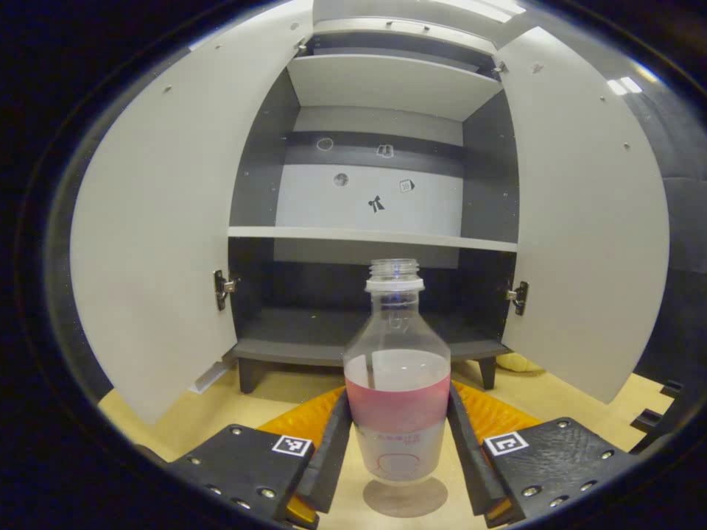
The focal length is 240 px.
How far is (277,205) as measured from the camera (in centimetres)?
60.9

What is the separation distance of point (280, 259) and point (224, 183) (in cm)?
31.7

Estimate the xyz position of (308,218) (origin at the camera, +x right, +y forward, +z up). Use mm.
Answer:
(-123, 617, 142)

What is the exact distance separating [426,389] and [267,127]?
0.567 m

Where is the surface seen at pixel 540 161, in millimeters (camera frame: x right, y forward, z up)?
(296, 260, 201)

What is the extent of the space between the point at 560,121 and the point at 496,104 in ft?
0.850

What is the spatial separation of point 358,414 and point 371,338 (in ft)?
0.187

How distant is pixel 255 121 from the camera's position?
1.128 ft

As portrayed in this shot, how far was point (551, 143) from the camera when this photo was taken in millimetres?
223

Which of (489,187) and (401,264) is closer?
(401,264)

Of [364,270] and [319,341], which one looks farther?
[364,270]

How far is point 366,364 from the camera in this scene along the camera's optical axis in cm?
11.1

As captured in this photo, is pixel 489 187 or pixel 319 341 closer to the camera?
pixel 319 341

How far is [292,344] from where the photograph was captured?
377 mm

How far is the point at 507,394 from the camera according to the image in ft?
1.140

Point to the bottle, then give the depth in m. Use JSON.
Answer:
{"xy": [396, 383], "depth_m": 0.101}

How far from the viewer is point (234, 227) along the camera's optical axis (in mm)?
320

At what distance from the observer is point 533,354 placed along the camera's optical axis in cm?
26.5
